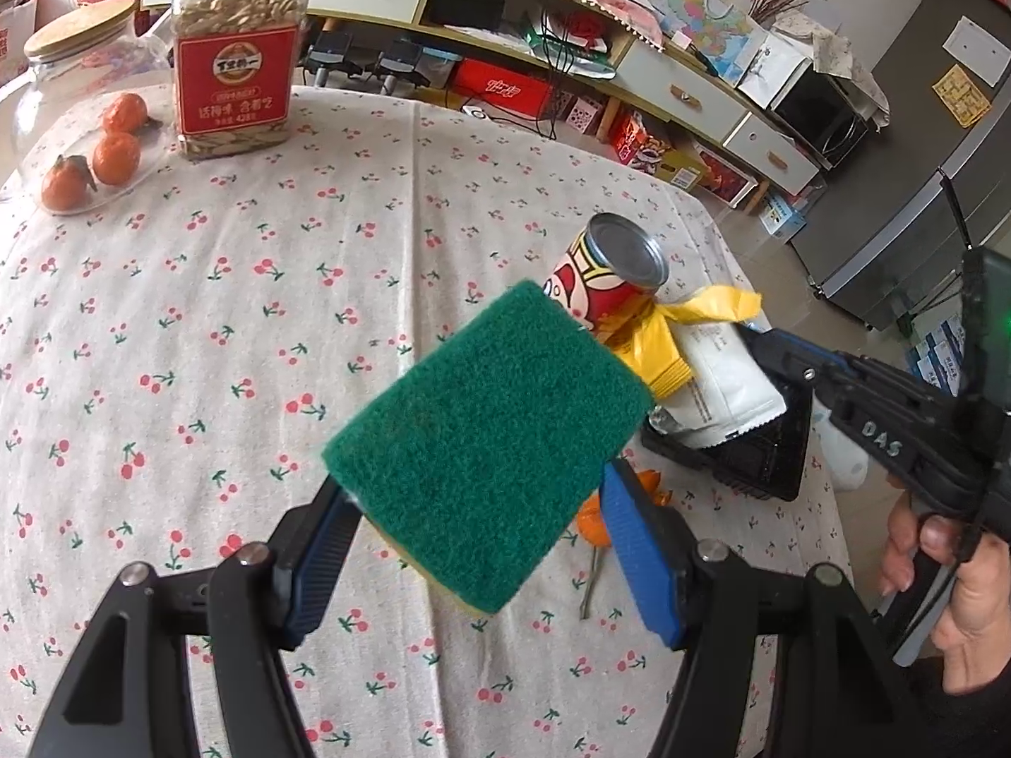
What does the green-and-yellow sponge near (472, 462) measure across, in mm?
54 millimeters
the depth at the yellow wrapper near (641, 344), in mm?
229 millimeters
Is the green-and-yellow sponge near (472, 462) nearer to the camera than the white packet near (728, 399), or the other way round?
The green-and-yellow sponge
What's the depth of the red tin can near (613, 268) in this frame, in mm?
200 millimeters
